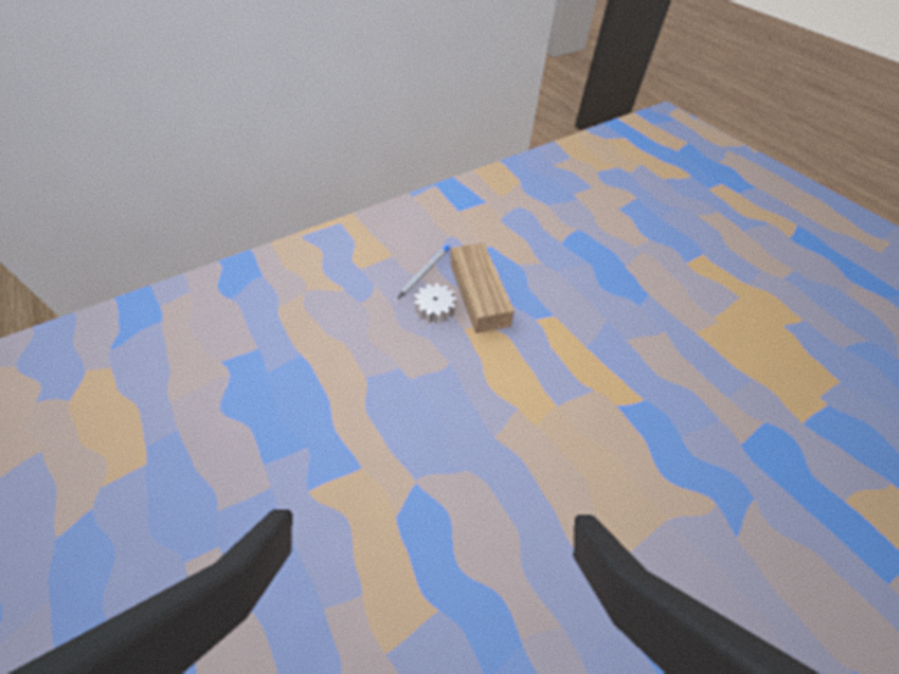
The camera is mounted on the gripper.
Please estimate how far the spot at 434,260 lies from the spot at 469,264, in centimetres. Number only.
5.6
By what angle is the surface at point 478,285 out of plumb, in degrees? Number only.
89
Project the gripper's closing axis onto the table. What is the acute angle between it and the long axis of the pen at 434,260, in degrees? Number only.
58
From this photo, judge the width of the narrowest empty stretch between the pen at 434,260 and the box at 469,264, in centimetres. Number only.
1.5
